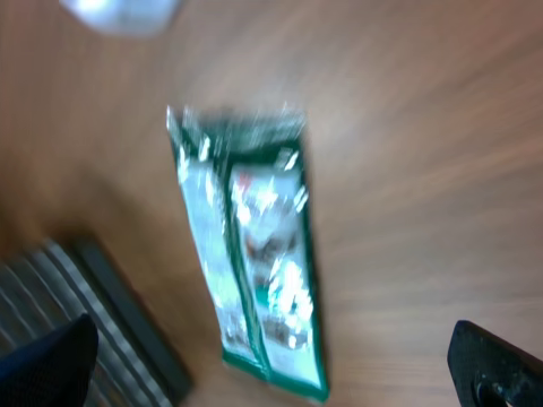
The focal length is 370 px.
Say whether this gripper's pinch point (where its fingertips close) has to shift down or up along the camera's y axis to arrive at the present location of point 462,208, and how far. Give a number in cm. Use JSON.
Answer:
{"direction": "up", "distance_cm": 3.1}

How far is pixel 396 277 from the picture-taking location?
0.271 m

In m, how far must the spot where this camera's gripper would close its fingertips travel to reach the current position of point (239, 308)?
0.295

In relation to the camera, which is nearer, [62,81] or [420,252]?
[420,252]

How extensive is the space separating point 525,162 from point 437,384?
0.195 meters

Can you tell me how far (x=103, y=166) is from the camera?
0.453 meters

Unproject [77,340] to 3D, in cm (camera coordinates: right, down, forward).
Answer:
(-4.6, 3.3, 8.7)

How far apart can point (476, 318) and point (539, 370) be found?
0.684 feet

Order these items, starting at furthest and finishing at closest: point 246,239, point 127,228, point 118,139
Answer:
point 127,228
point 118,139
point 246,239

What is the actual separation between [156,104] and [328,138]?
18.0 centimetres

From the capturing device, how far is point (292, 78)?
0.251 m

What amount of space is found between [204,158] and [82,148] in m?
0.236

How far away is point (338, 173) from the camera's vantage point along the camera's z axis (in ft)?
0.860

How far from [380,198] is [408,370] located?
0.156 m

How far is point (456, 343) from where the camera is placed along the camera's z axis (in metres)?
0.092

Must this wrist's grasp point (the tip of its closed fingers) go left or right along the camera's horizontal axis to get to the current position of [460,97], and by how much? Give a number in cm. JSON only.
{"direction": "right", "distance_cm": 10.3}

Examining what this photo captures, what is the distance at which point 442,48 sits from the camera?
0.630ft

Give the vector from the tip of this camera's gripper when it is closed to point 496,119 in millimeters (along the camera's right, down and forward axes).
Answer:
(119, -79, 97)

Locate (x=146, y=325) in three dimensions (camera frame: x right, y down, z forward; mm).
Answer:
(-197, 192, 579)

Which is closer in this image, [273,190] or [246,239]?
[273,190]

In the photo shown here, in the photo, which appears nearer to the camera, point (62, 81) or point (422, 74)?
point (422, 74)

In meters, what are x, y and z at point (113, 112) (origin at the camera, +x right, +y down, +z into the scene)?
(-0.169, -0.097, 0.391)

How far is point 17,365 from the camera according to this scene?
6.8 cm

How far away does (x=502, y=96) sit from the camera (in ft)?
0.610

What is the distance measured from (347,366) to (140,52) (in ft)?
1.138

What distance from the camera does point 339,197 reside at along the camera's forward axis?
27.0 cm

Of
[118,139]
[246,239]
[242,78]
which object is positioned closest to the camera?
[242,78]
